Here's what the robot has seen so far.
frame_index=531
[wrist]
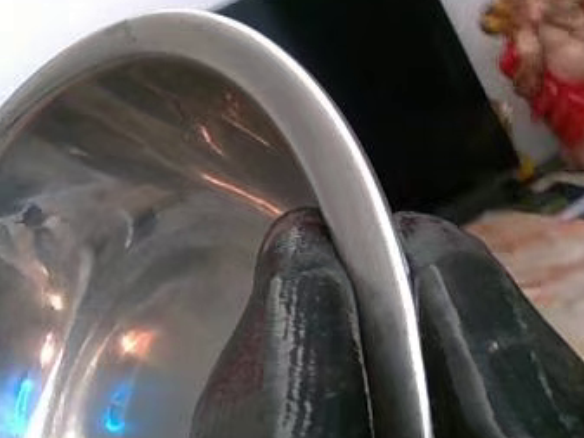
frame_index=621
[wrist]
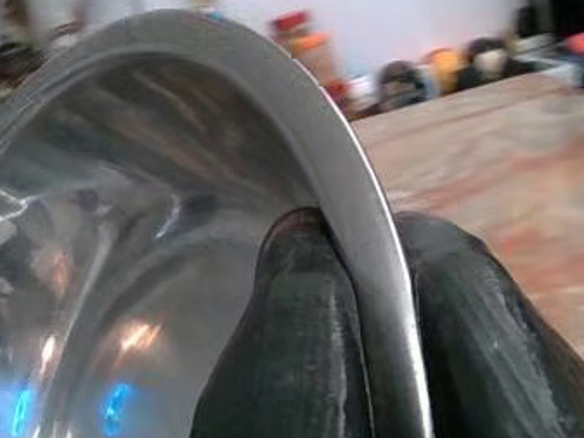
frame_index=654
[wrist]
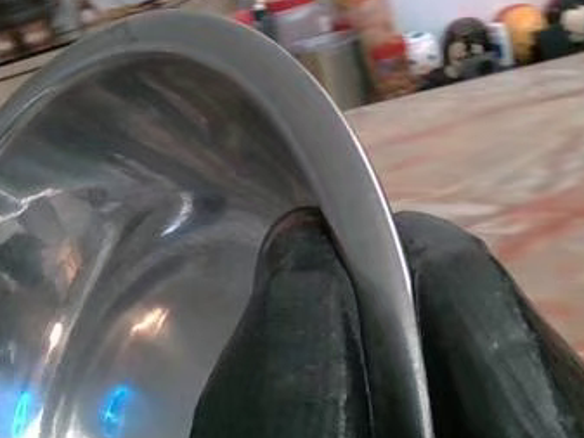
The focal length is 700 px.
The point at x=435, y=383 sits 6.6 centimeters from the camera.
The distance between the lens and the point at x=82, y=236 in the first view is 16.6 centimeters.
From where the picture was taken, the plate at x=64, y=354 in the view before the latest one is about 17.8 centimeters away.
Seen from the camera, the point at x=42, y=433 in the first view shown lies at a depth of 17.4 centimeters.
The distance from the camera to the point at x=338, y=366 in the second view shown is 6.3 centimeters.
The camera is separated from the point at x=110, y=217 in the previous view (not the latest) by 16.8 centimeters.
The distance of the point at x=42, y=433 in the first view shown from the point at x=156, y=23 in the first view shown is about 11.0 centimeters.
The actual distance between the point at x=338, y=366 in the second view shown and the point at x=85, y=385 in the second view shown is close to 12.7 centimeters.
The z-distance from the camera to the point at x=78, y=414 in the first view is 17.2 centimeters.
